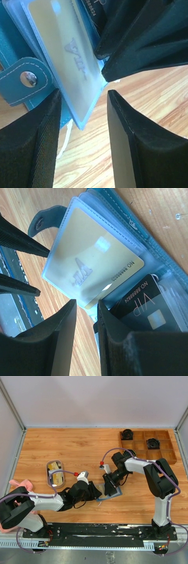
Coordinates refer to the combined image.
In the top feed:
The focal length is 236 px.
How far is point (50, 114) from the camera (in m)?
0.103
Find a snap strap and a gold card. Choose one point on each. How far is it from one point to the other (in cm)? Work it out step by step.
Snap strap: at (26, 78), depth ~ 14.0 cm
Gold card: at (67, 41), depth ~ 15.9 cm
Offset in the image plane ~ 3.3 cm
Depth offset = 15.9 - 14.0 = 1.9 cm
Straight-line distance = sqrt(offset in the image plane**2 + depth offset**2) = sqrt(3.3**2 + 1.9**2) = 3.8 cm
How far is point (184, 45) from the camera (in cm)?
16.4
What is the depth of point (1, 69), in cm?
15.1
